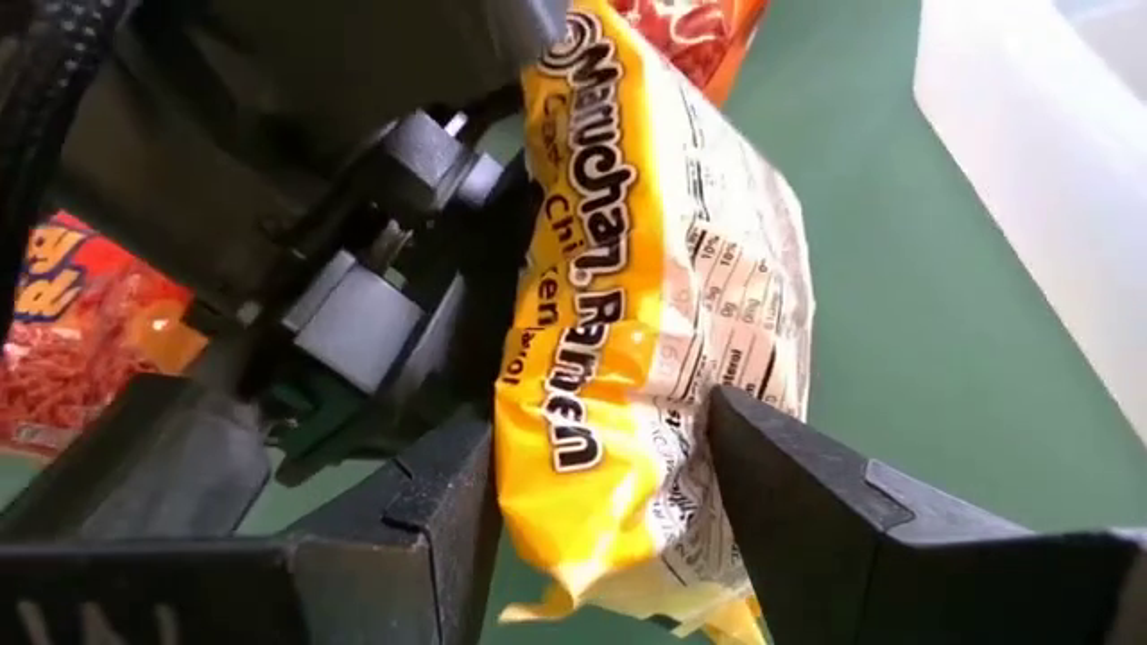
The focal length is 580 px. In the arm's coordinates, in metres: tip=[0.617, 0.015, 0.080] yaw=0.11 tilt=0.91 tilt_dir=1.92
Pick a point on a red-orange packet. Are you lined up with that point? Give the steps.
Red-orange packet: pixel (97, 332)
Spot straight below the gripper: (673, 499)
Error right in the image ≈ -0.192 m
Error up in the image ≈ 0.058 m
Image right, in the arm's axes = (cos(yaw), sin(yaw)) = (cos(0.11), sin(0.11)) = (0.994, 0.110)
Image up, in the arm's axes = (-sin(yaw), cos(yaw)) = (-0.110, 0.994)
Move = error right × image right + error up × image up = -0.192 × (0.994, 0.110) + 0.058 × (-0.110, 0.994) = (-0.197, 0.037) m
New position = tip + move = (0.617, 0.015) + (-0.197, 0.037) = (0.420, 0.052) m
Length of the move = √((-0.197)² + 0.037²) = 0.200 m
Lined up (within 0.02 m)? 0.200 ≥ 0.02, so no
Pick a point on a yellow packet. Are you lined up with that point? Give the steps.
Yellow packet: pixel (664, 312)
Spot straight below the gripper: (673, 499)
Error right in the image ≈ 0.011 m
Error up in the image ≈ 0.011 m
Image right, in the arm's axes = (cos(yaw), sin(yaw)) = (cos(0.11), sin(0.11)) = (0.994, 0.110)
Image up, in the arm's axes = (-sin(yaw), cos(yaw)) = (-0.110, 0.994)
Move = error right × image right + error up × image up = 0.011 × (0.994, 0.110) + 0.011 × (-0.110, 0.994) = (0.010, 0.012) m
New position = tip + move = (0.617, 0.015) + (0.010, 0.012) = (0.627, 0.027) m
Length of the move = √(0.010² + 0.012²) = 0.016 m
Lined up (within 0.02 m)? 0.016 < 0.02, so yes
